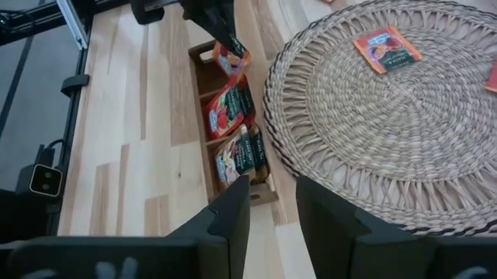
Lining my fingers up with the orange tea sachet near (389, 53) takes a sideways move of 19.4 cm to the right.
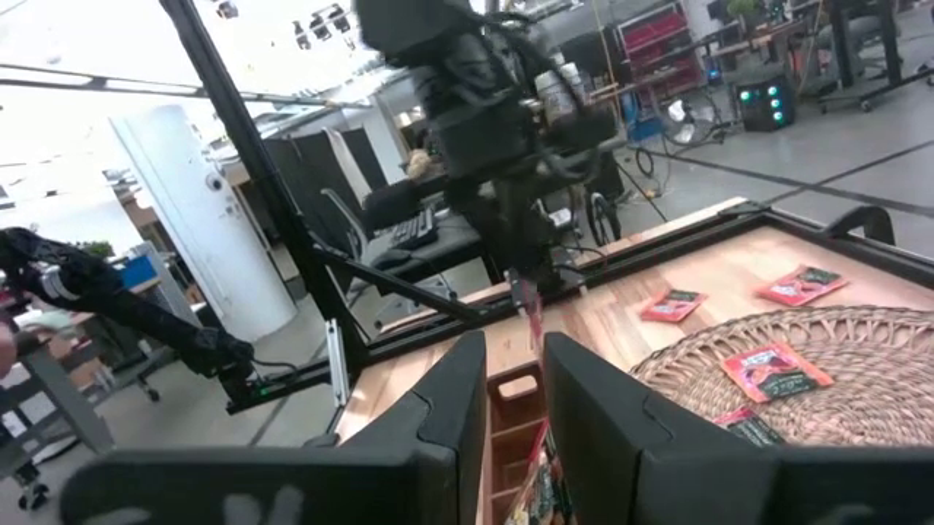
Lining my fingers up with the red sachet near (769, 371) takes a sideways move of 27.6 cm to the right.
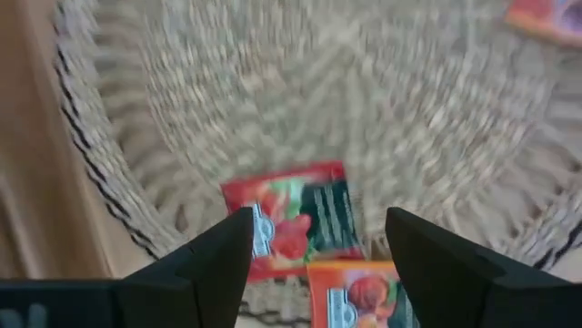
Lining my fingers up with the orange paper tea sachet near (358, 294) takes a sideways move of 3.0 cm to the right.
